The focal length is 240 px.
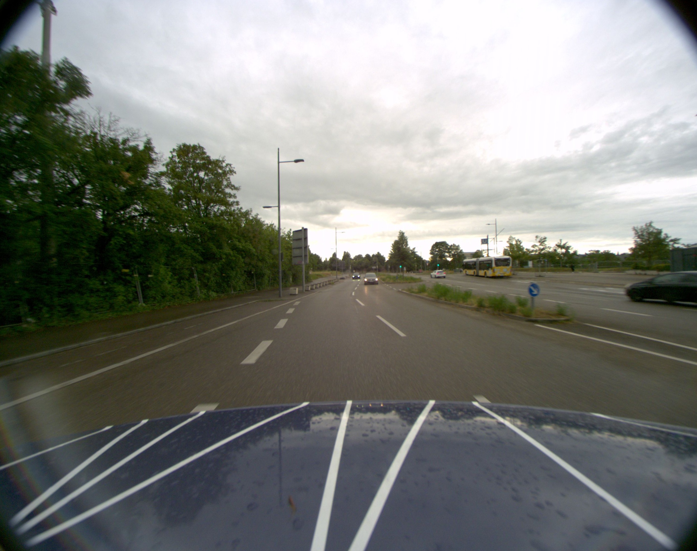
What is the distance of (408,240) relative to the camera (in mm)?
34921

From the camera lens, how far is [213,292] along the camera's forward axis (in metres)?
16.1

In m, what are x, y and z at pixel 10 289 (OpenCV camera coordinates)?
(-9.30, 0.29, 6.70)

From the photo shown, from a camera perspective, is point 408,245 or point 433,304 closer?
point 433,304

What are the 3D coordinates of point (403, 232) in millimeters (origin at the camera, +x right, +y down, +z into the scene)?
(7656, -6556, 35026)

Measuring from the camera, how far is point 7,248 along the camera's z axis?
20.0 feet

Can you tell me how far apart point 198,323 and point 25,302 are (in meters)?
4.12

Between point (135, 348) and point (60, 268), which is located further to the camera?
point (60, 268)

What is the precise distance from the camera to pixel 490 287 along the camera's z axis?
23331 millimetres

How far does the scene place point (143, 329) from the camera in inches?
296

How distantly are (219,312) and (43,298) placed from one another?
492cm

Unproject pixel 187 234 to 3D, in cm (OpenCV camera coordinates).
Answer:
(-950, -256, 1434)

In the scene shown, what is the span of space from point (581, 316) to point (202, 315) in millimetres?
13917

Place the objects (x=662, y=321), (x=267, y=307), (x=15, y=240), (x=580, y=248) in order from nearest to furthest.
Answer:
(x=15, y=240) → (x=662, y=321) → (x=267, y=307) → (x=580, y=248)

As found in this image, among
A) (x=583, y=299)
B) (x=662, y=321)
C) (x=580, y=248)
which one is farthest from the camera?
(x=580, y=248)

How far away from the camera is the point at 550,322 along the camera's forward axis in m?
6.73

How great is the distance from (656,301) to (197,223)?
916 inches

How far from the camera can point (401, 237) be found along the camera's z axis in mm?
35332

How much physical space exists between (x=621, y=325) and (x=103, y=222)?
18416 mm

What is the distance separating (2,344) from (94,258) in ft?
14.8

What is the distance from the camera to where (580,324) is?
7.17 m

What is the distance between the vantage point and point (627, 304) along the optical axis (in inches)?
472
